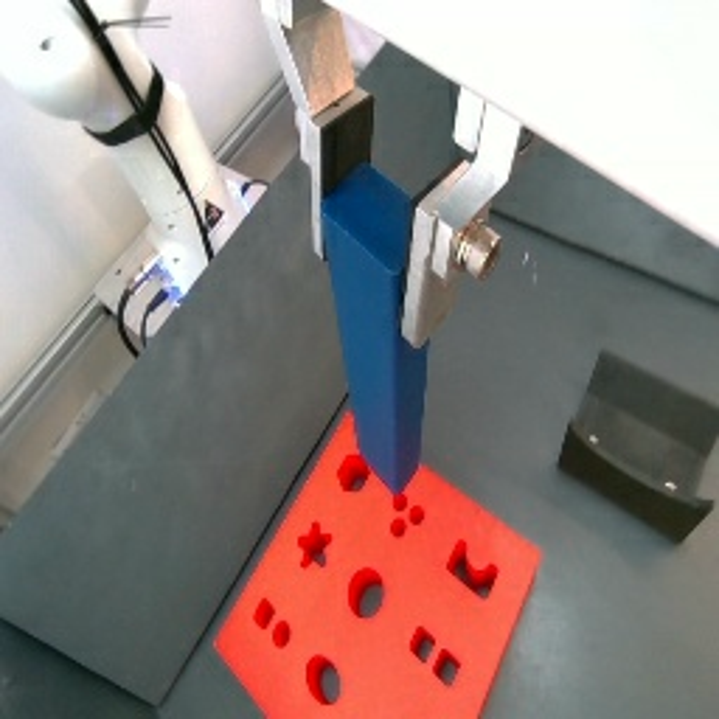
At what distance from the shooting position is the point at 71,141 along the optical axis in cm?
78.0

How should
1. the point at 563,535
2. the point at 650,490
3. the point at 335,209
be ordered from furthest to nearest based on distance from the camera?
the point at 563,535
the point at 650,490
the point at 335,209

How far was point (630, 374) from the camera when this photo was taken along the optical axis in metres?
0.467

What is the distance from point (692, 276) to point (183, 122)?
25.10 inches

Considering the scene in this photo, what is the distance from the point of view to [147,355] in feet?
1.544

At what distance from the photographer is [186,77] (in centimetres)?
93.0

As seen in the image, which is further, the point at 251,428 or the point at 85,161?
the point at 85,161

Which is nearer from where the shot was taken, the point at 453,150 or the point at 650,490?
the point at 650,490

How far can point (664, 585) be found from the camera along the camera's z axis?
40.7cm

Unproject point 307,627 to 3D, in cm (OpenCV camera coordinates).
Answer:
(-4.2, 19.0, 41.9)

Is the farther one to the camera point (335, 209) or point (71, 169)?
point (71, 169)

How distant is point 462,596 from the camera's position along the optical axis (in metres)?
0.398

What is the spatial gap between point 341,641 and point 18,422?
2.212 feet

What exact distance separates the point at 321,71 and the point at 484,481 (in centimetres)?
43.0

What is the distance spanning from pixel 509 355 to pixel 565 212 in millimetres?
172

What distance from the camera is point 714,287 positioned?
50.9 cm

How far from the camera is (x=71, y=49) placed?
0.405 metres

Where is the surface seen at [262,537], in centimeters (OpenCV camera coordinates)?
(-10.5, 15.6, 52.2)

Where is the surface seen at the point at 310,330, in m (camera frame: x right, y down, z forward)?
(-0.051, -0.031, 0.552)

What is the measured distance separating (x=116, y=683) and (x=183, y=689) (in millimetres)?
68

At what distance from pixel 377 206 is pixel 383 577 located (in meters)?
0.345

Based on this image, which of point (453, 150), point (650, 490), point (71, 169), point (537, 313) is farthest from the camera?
point (71, 169)

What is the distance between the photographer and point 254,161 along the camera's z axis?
1.012 m
